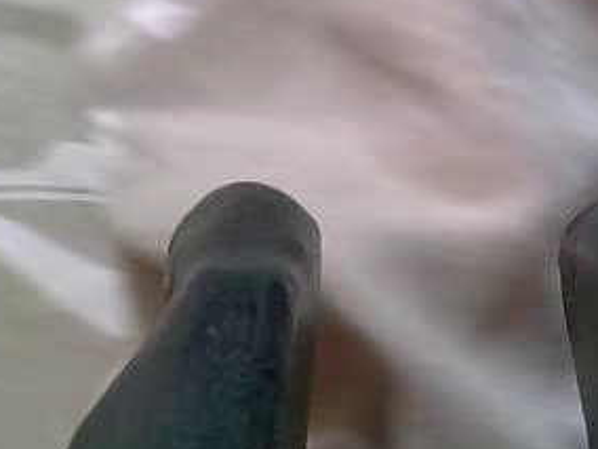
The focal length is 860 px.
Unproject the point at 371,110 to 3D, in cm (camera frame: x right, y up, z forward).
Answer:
(1.2, 1.8, 13.3)

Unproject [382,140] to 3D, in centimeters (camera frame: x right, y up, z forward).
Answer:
(1.2, 1.3, 12.6)

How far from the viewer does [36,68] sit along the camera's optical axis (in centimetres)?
19.2

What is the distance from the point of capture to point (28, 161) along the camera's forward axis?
0.600 ft

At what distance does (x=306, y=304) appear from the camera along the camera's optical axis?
0.077m

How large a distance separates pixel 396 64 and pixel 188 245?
6.8 centimetres

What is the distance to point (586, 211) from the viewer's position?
0.321 ft

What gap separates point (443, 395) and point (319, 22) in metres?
0.074

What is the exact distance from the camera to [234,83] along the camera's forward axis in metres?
0.160

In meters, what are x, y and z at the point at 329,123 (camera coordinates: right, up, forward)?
(0.005, 0.016, 0.135)

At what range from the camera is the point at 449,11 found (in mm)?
134

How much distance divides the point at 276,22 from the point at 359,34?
0.81 inches

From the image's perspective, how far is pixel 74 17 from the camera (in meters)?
0.193

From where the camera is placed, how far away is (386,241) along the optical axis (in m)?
0.108

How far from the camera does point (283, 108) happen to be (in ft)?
0.479
